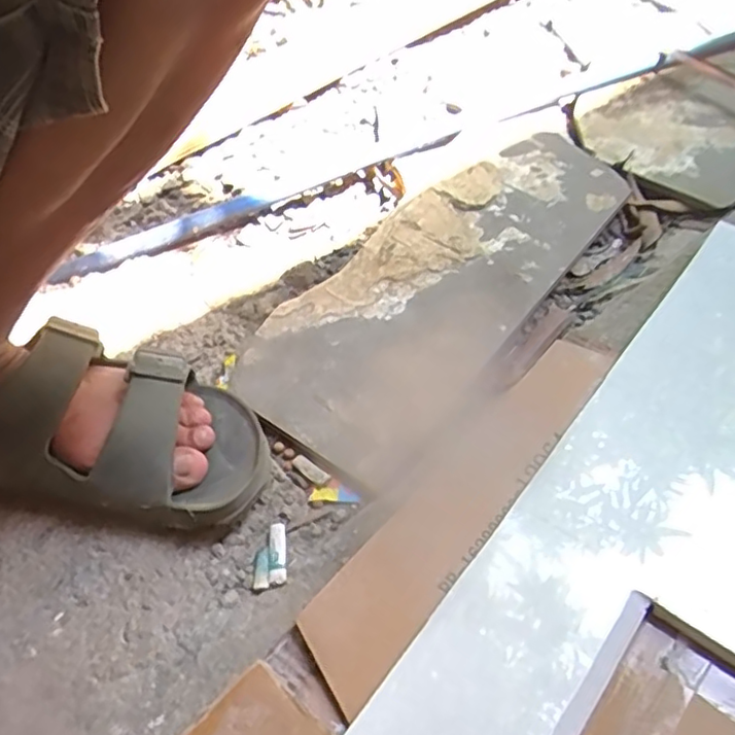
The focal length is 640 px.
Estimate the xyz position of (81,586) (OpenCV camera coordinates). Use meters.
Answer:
(-0.182, 0.139, 0.410)

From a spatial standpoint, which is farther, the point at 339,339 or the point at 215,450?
the point at 339,339

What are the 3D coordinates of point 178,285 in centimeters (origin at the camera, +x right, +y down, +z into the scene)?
(-18.0, -7.8, 61.4)

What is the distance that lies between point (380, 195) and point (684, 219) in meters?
0.306

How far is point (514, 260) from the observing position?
57.8 centimetres

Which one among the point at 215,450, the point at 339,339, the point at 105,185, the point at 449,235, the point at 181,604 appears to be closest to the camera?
the point at 105,185

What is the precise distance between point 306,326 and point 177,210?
0.281 meters

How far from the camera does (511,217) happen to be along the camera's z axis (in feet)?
2.025

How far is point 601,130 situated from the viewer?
708 millimetres

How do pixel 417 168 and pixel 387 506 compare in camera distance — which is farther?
pixel 417 168

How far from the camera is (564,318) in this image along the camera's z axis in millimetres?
557

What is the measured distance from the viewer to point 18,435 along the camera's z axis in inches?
16.16

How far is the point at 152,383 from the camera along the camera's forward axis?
1.415 ft

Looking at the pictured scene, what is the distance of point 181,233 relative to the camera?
64.3cm

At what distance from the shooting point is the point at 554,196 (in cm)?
63.1

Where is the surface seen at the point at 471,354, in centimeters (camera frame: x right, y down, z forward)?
(8.6, -1.1, 53.1)

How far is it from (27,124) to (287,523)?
0.927ft

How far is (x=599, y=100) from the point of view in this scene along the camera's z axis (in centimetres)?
78.4

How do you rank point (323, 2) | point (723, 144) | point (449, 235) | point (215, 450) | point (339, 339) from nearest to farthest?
point (215, 450) → point (339, 339) → point (449, 235) → point (723, 144) → point (323, 2)

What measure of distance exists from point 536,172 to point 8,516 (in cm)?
55.2

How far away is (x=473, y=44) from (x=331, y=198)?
1.399 ft

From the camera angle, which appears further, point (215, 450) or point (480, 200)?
point (480, 200)

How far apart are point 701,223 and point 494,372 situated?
0.275 meters
